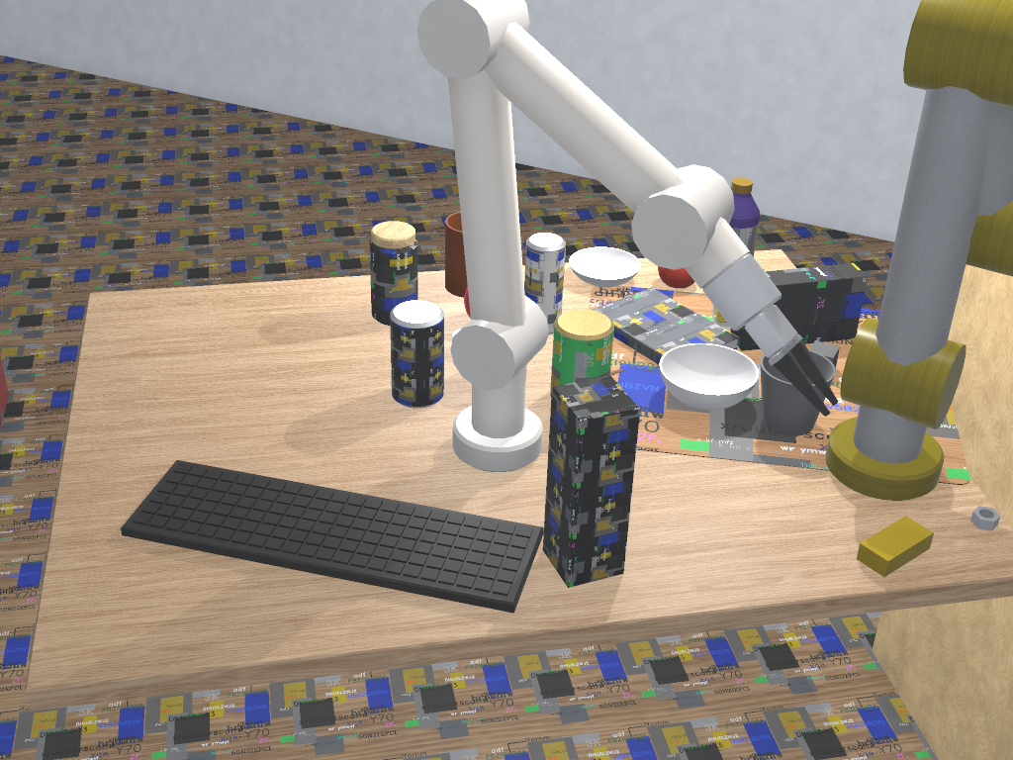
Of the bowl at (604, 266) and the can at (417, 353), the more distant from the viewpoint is the bowl.
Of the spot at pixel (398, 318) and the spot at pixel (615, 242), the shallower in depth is the spot at pixel (398, 318).
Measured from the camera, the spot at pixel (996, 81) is 1.22 metres away.
